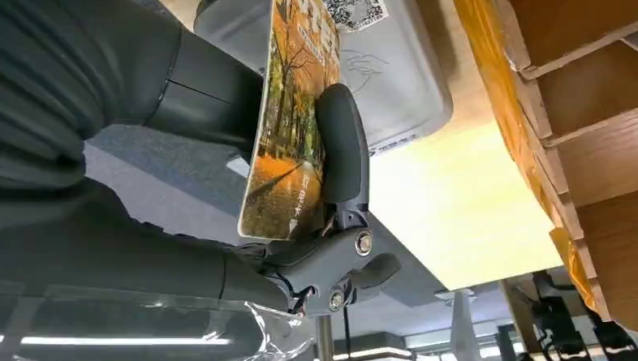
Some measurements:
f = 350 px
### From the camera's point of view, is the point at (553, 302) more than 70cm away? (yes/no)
yes

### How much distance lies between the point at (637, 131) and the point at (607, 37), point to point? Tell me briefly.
approx 9.1cm

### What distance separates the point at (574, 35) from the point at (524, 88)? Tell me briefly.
It's about 1.9cm.

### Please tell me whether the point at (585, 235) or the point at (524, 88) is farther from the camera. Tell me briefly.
The point at (585, 235), by depth.

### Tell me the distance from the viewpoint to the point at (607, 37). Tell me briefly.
Estimated at 8.7cm.

